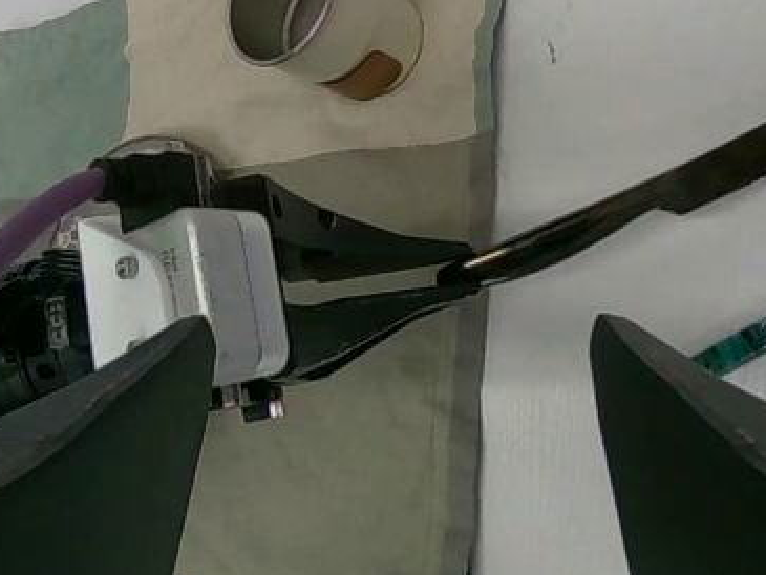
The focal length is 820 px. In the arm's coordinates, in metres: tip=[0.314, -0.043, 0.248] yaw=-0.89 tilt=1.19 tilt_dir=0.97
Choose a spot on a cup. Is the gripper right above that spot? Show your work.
Cup: at (294, 11)
Spot straight below the gripper: (733, 383)
Offset right in the image ~ -0.211 m
Offset up in the image ~ 0.210 m
Image right, in the arm's axes = (cos(yaw), sin(yaw)) = (cos(-0.89), sin(-0.89)) = (0.629, -0.777)
Image up, in the arm's axes = (-sin(yaw), cos(yaw)) = (0.777, 0.629)
Move = offset right * image right + offset up * image up = -0.211 * (0.629, -0.777) + 0.210 * (0.777, 0.629) = (0.030, 0.296) m
Goal = tip + move = (0.314, -0.043) + (0.030, 0.296) = (0.344, 0.253) m
Length of the move = sqrt(0.030**2 + 0.296**2) = 0.298 m
Lined up (within 0.02 m)? 0.298 >= 0.02, so no
